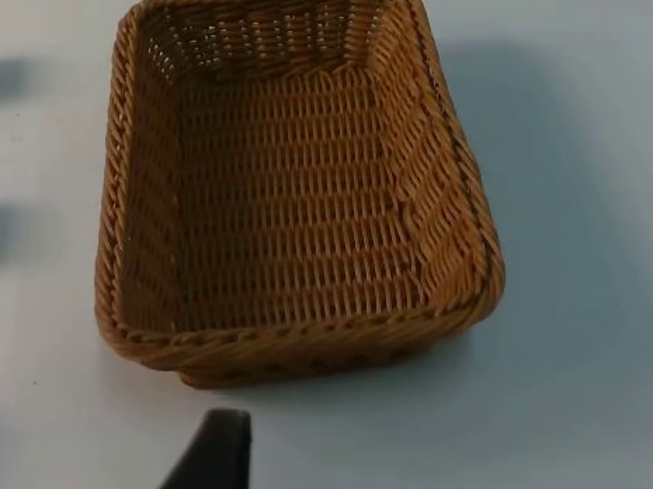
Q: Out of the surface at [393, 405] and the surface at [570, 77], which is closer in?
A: the surface at [393, 405]
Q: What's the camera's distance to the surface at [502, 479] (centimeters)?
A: 41 cm
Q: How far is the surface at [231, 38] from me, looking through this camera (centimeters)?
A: 58 cm
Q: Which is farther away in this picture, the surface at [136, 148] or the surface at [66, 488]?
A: the surface at [136, 148]
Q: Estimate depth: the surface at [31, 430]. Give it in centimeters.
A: 44 cm
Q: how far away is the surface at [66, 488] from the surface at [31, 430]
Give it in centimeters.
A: 4 cm
